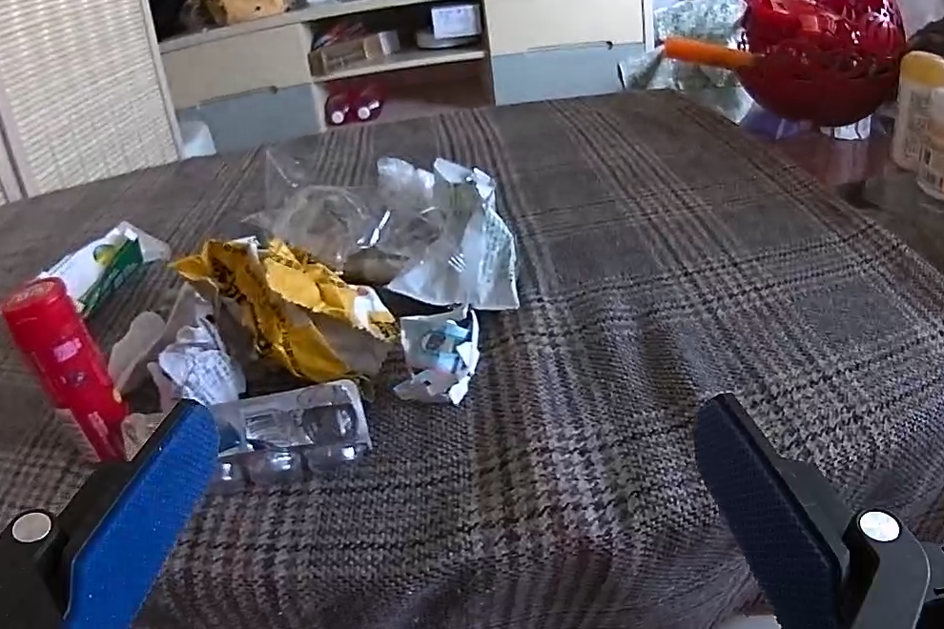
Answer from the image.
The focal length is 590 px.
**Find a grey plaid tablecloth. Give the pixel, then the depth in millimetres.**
(692, 302), 288 mm

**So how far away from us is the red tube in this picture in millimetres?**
around 204 mm

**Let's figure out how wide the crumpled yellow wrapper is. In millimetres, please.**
around 48 mm

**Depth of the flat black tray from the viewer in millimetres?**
no flat black tray visible

